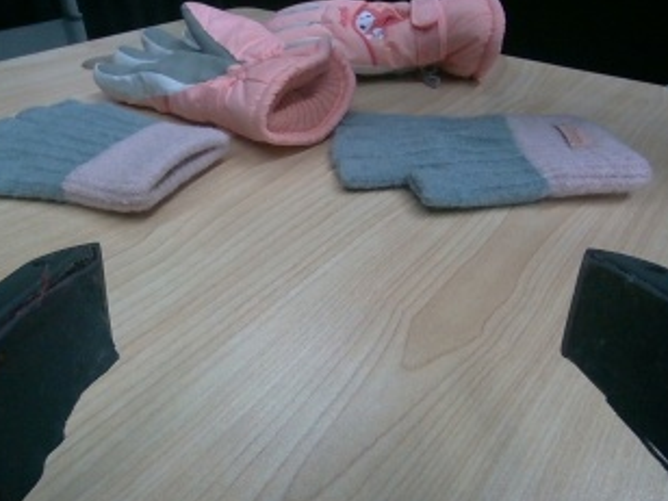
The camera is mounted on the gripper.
Prompt: How much farther away does the spot at (365, 42) sit than the spot at (261, 157)?
Response: The spot at (365, 42) is 86 mm farther back.

Prompt: how far is the spot at (261, 157) from the spot at (228, 120) in real life
Response: Around 29 mm.

Prompt: Tell me: the spot at (44, 419) or the spot at (476, 174), which is nearer the camera?
Response: The spot at (44, 419), by the look of it.

Prompt: Report the depth value at the spot at (491, 165).
Response: It's about 256 mm away.

